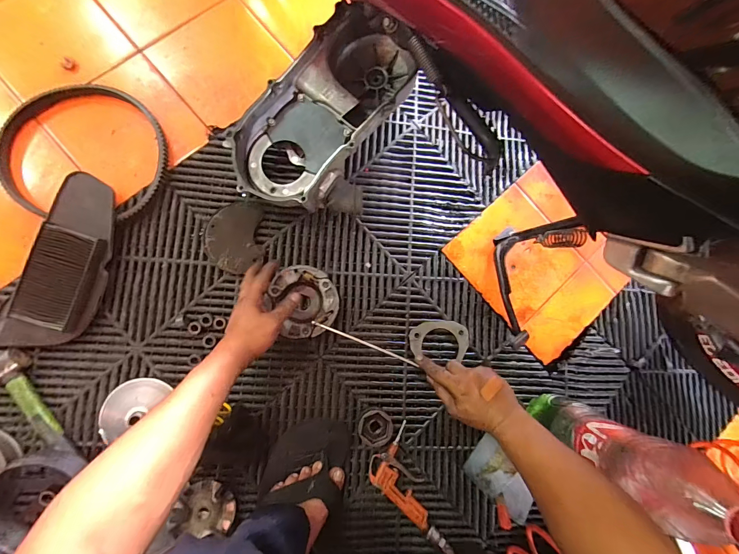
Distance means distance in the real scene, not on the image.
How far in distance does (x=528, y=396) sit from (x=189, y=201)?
0.669 metres

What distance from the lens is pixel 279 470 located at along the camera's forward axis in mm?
529

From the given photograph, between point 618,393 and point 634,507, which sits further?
point 618,393

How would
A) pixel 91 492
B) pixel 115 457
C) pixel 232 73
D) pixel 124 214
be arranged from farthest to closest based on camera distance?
1. pixel 232 73
2. pixel 124 214
3. pixel 115 457
4. pixel 91 492

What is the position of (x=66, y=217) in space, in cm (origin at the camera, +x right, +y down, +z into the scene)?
(-44.6, -8.7, 50.4)

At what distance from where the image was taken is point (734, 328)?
9.64 inches

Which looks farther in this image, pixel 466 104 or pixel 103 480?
pixel 466 104

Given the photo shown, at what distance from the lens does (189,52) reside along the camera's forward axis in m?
0.608

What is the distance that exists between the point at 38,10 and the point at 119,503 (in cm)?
79.4

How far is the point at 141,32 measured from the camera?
1.994 ft

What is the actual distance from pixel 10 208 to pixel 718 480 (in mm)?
943

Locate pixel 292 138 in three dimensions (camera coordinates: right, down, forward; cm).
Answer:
(-12.7, -22.8, 56.4)

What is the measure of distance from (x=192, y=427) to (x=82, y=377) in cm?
31.6

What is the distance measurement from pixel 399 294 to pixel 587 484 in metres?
0.350

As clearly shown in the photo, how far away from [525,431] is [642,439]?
0.118 metres

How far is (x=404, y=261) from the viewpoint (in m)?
0.600

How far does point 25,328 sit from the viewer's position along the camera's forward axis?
1.659 feet

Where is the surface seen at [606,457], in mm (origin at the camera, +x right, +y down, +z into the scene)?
(275, 208, 396)

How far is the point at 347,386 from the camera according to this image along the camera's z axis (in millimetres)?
568

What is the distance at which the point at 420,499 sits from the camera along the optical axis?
1.813 ft

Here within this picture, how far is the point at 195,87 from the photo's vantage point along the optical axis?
1.986 ft

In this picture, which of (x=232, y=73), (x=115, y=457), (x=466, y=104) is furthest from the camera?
(x=232, y=73)

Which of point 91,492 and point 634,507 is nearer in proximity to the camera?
point 91,492
